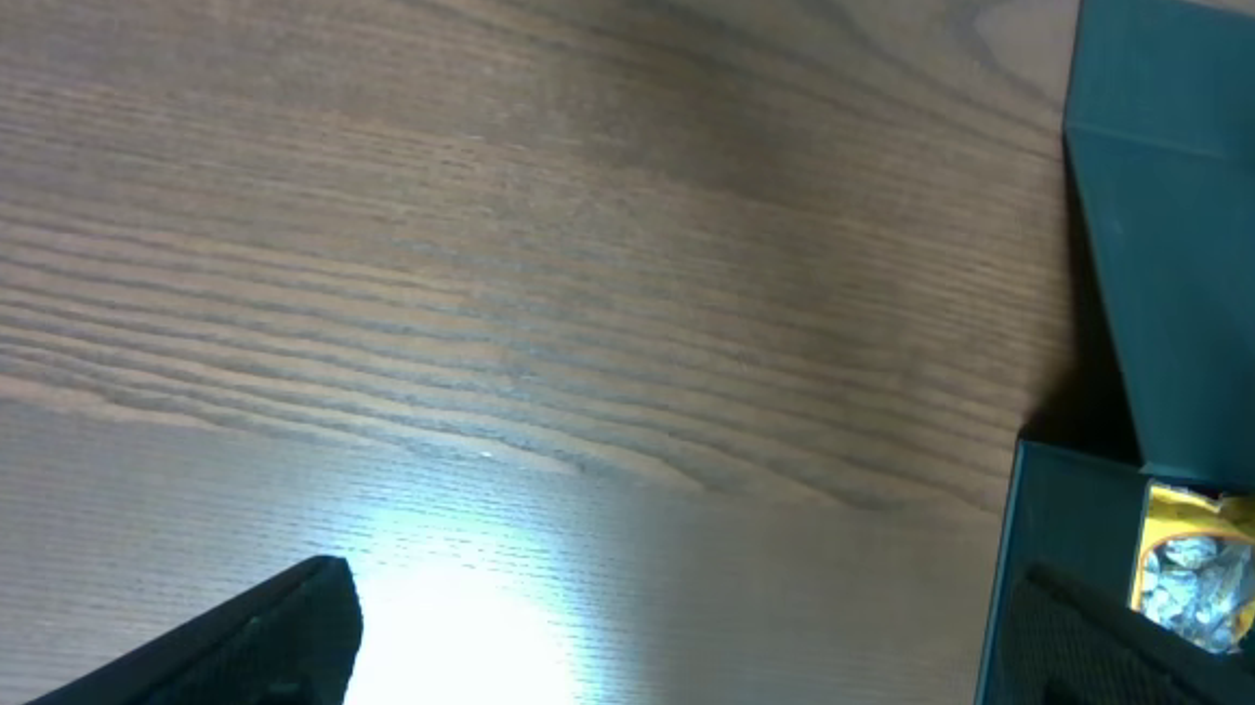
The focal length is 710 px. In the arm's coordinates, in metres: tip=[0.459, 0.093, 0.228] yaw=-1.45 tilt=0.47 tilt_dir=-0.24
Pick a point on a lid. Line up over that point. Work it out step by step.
Lid: pixel (1214, 96)
Going straight down, the gripper lands at: (581, 409)
Gap right in the image ≈ 0.337 m
Gap up in the image ≈ 0.167 m
Image right, in the arm's axes = (cos(yaw), sin(yaw)) = (cos(-1.45), sin(-1.45)) = (0.121, -0.993)
Image up, in the arm's axes = (-sin(yaw), cos(yaw)) = (0.993, 0.121)
Move = gap right · image right + gap up · image up = 0.337 · (0.121, -0.993) + 0.167 · (0.993, 0.121) = (0.207, -0.314) m
New position = tip + move = (0.459, 0.093) + (0.207, -0.314) = (0.666, -0.221) m
Length of the move = √(0.207² + (-0.314)²) = 0.376 m
Lined up before the move (within 0.02 m)? 0.376 ≥ 0.02, so no
